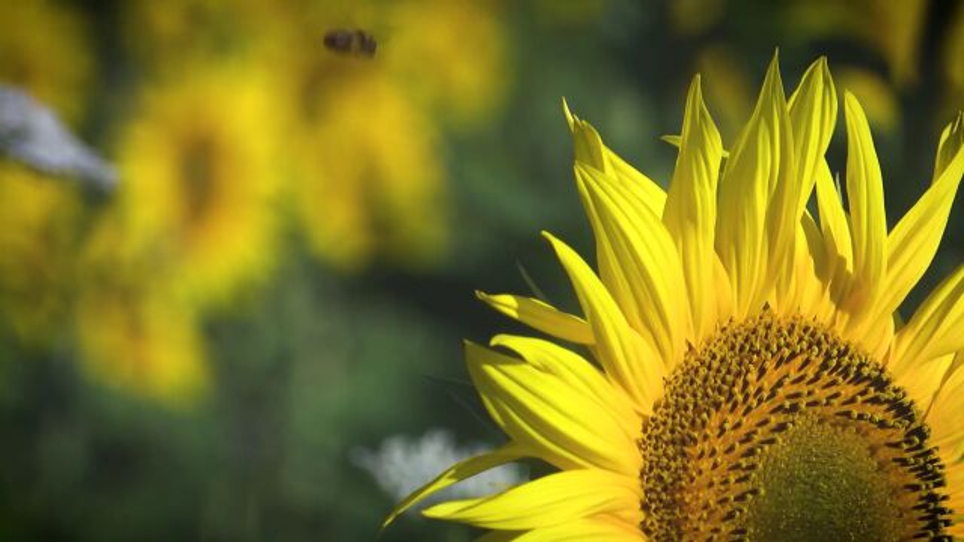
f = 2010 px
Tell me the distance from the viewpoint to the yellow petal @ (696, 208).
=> 54.0 centimeters.
